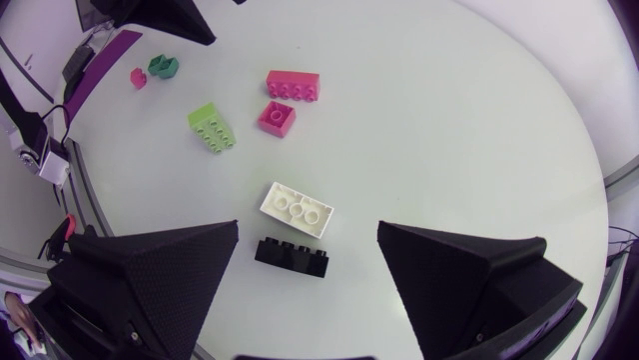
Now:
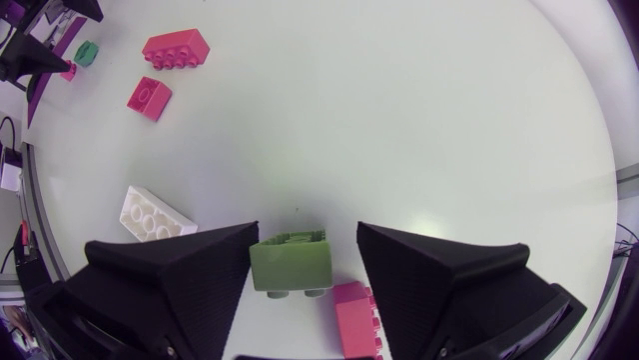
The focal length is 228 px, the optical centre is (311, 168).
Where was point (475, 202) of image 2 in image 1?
[492, 195]
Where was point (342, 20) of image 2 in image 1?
[408, 82]
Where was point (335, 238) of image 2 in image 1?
[421, 215]
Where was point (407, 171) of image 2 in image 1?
[454, 176]
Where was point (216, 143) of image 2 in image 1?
[341, 157]
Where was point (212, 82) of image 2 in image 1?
[329, 115]
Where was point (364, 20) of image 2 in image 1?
[421, 82]
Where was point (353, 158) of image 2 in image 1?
[426, 169]
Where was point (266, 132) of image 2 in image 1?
[375, 152]
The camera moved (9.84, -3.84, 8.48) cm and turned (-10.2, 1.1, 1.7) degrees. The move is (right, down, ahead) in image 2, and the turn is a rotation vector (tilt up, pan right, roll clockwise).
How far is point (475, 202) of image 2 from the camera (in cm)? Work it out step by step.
Same point in image 1: (492, 195)
Lens distortion: too large to triangulate
Estimated depth: about 13.9 cm
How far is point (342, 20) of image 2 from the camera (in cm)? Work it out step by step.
Same point in image 1: (408, 82)
Lens distortion: too large to triangulate
Estimated depth: about 17.6 cm
